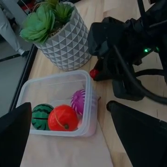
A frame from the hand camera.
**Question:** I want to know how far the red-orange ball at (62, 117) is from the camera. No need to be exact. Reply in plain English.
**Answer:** It's about 0.28 metres away.

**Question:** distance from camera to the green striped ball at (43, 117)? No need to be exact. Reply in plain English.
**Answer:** It's about 0.31 metres away.

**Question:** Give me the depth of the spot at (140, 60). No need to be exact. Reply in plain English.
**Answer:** Somewhere near 0.29 metres.

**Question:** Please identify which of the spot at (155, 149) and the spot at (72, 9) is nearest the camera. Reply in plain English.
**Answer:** The spot at (155, 149).

